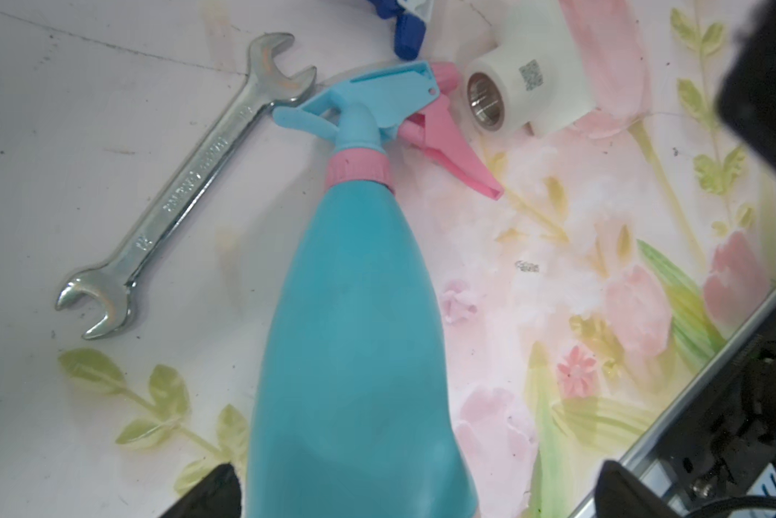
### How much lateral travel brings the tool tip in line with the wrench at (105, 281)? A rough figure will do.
left by 13 cm

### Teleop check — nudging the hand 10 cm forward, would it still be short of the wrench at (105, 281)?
nope

